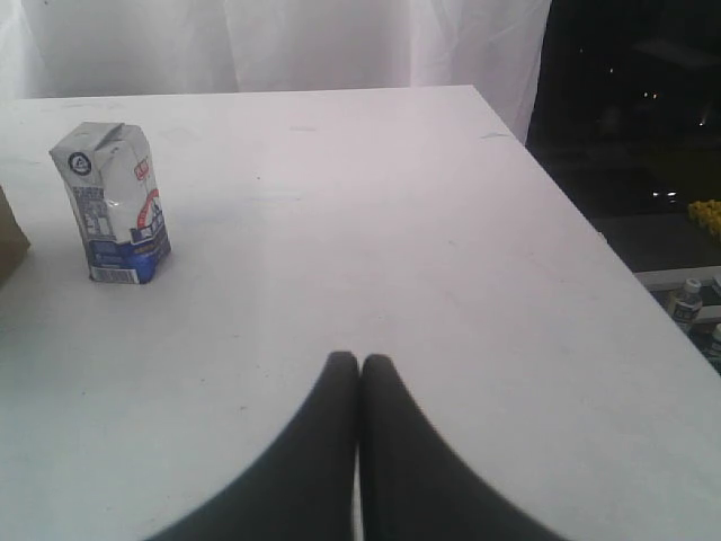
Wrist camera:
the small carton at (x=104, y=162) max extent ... 4.4in
